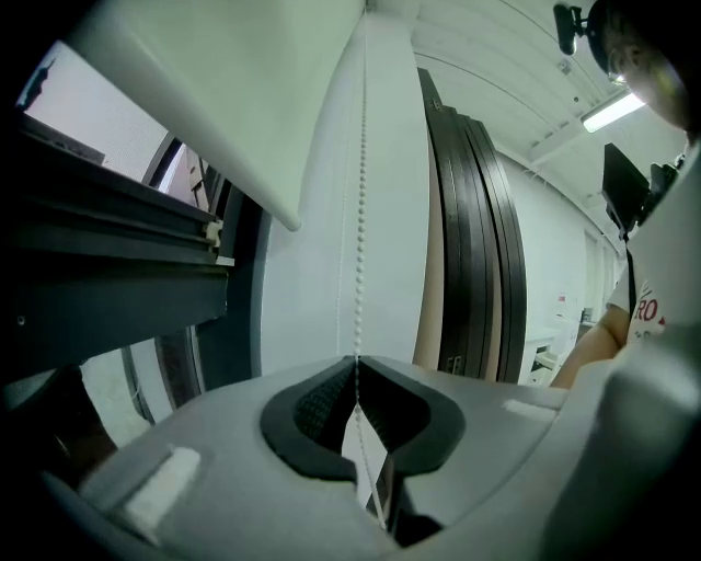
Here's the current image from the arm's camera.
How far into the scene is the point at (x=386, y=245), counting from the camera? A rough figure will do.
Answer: 24 cm
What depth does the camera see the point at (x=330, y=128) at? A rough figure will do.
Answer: 24 cm
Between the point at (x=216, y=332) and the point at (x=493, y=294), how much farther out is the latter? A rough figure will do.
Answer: 19 cm
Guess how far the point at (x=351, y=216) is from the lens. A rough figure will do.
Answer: 24 cm
